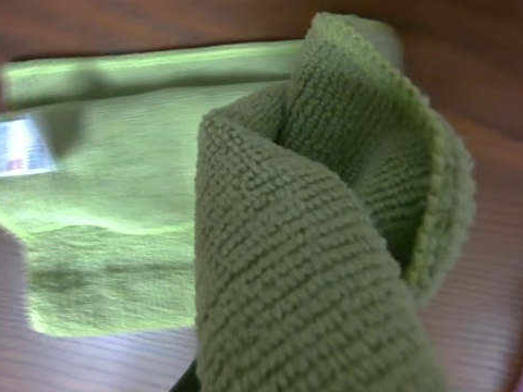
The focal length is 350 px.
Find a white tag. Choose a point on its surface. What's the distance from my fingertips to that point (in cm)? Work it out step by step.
Where the fingertips would meet: at (244, 324), depth ≈ 9.5 cm
White tag: at (20, 157), depth ≈ 15.3 cm
Forward = object depth - fingertip depth = 15.3 - 9.5 = 5.8 cm
Right of the fingertips ≈ -9.8 cm
Down from the fingertips ≈ -5.1 cm
Distance = √(forward² + right² + down²) = √(5.8² + (-9.8)² + (-5.1)²) = 12.5 cm
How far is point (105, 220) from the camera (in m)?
0.17
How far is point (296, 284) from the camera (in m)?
0.06
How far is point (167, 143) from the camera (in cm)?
15.6
